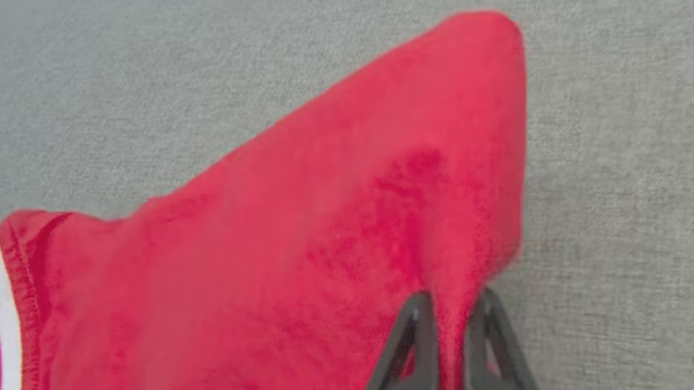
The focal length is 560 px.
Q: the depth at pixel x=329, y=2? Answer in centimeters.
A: 29.8 centimeters
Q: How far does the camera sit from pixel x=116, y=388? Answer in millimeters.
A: 181 millimeters
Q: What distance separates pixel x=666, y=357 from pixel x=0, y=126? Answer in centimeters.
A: 38.7 centimeters
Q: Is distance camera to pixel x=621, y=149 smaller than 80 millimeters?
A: no
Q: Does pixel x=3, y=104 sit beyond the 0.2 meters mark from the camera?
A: yes
